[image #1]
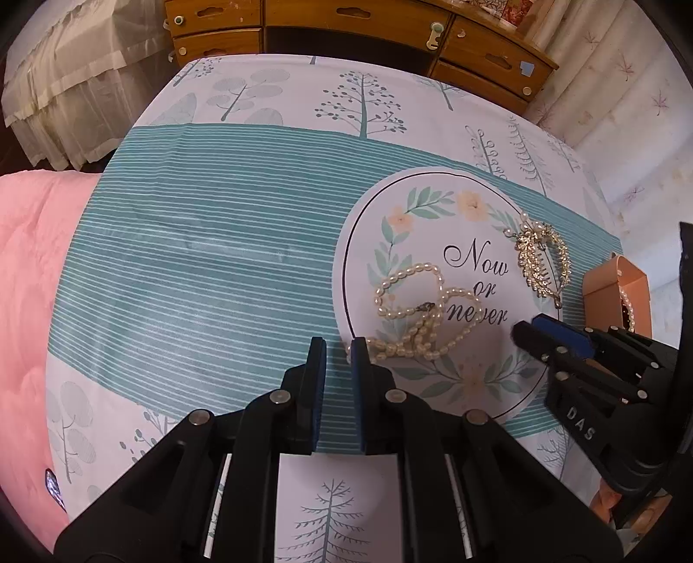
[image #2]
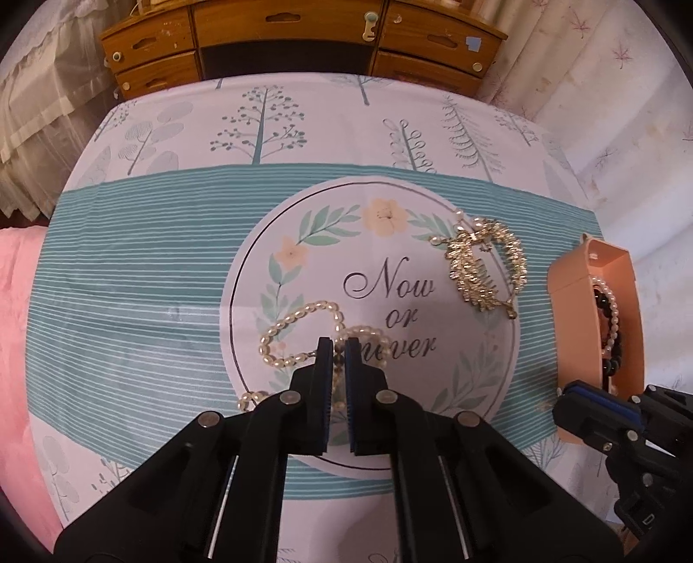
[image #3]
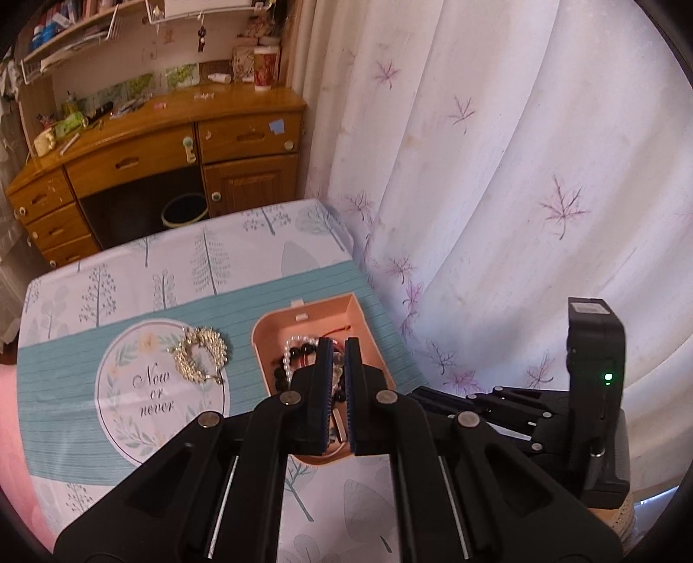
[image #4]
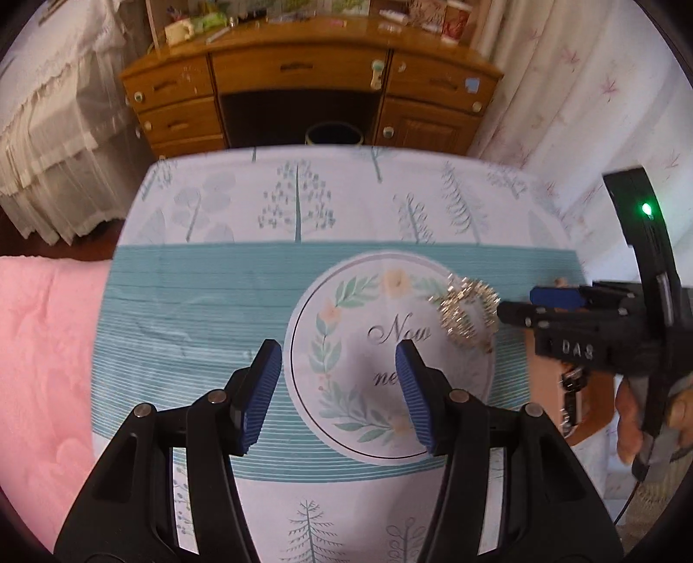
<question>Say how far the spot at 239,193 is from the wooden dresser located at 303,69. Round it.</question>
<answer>54 cm</answer>
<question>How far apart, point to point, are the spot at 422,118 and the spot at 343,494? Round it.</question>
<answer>90 cm</answer>
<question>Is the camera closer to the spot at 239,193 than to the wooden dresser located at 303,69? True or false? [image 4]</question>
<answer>True</answer>
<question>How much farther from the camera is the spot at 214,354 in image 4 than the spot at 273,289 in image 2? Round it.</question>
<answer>6 cm</answer>
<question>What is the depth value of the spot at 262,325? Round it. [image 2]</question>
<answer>15 cm</answer>
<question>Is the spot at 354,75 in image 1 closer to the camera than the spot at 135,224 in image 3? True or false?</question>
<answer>True</answer>
